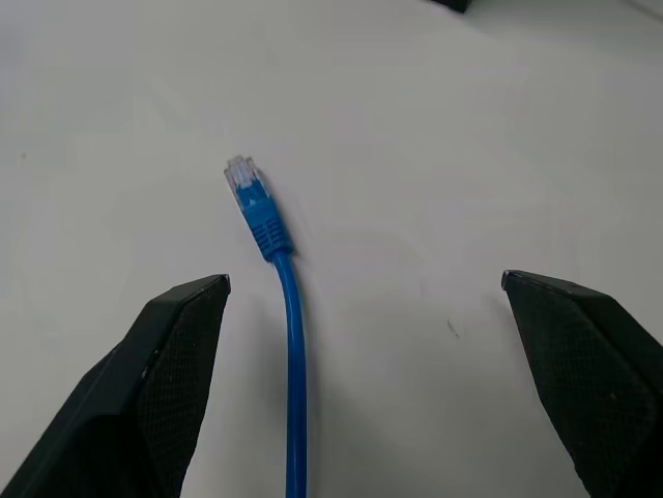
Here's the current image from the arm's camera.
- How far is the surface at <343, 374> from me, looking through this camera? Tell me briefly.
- The range from the camera to the surface at <343, 374> is 11.7 cm.
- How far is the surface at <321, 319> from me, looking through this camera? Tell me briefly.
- The range from the camera to the surface at <321, 319> is 12.6 cm.
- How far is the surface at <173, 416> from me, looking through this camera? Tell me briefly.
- The range from the camera to the surface at <173, 416> is 6.7 cm.
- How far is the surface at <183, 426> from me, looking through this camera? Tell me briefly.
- The range from the camera to the surface at <183, 426> is 7.1 cm.
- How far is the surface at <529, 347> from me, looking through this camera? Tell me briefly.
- The range from the camera to the surface at <529, 347> is 9.1 cm.
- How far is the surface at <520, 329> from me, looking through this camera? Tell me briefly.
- The range from the camera to the surface at <520, 329> is 9.6 cm.
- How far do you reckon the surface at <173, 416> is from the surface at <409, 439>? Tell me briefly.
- The surface at <409, 439> lies at a distance from the surface at <173, 416> of about 6.6 cm.
